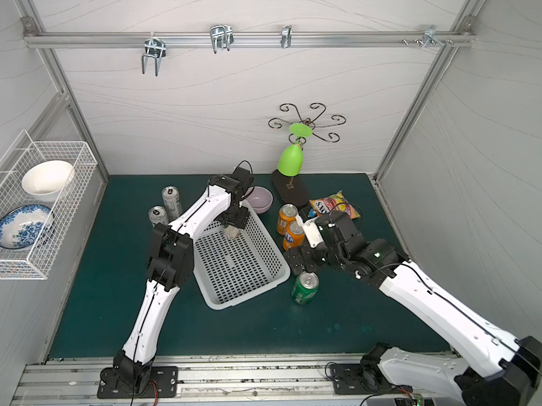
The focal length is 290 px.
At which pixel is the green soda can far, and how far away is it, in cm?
(305, 286), 81.2 cm
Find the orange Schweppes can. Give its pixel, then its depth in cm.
(293, 238), 93.8 cm
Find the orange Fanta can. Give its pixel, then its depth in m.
(288, 212), 0.990 m
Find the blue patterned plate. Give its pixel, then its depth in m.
(19, 228), 0.659 m
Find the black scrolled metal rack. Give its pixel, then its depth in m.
(304, 128), 0.949 m
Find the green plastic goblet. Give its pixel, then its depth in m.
(289, 164), 1.006 m
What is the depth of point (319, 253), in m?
0.653
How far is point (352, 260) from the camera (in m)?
0.552
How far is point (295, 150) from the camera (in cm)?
98.1
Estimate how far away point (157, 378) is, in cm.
74.9
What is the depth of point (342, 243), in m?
0.565
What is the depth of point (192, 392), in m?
0.740
